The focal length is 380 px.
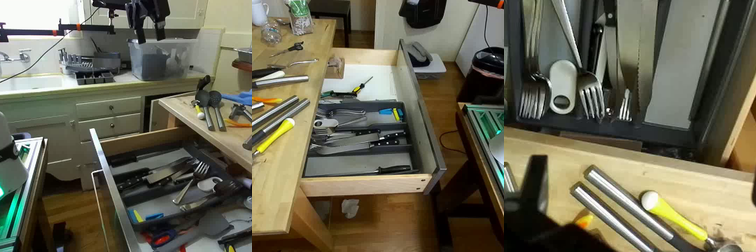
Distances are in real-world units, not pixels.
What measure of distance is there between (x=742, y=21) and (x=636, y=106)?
0.692 ft

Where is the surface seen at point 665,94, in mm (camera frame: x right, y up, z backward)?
(60, 54, -677)

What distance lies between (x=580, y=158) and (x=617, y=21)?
0.22 metres

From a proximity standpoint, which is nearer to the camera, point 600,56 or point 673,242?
point 673,242

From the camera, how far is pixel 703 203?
21.65 inches

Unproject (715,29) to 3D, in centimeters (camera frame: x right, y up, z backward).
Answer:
(12.8, 14.7, -60.8)

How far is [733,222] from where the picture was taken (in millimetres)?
567

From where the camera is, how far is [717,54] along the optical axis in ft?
2.04

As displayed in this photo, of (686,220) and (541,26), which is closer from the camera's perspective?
(686,220)

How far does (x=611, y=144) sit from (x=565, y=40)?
0.20m

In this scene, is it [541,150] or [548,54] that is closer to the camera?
[541,150]

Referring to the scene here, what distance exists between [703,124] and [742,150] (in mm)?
78

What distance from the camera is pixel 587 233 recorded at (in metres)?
0.09

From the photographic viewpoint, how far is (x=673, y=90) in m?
0.67

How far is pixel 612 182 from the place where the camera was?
0.53 metres

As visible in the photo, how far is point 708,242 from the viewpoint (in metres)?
0.57

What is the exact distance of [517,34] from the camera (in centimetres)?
59.5

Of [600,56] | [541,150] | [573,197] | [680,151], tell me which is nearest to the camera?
[541,150]

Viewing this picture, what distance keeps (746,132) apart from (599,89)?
10.26 inches

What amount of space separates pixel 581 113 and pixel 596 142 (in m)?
0.06

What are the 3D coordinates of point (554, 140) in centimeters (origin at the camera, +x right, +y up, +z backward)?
(-10.5, -2.1, -51.9)

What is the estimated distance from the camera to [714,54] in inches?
24.59

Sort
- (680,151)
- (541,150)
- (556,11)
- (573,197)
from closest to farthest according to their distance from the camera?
1. (541,150)
2. (573,197)
3. (556,11)
4. (680,151)
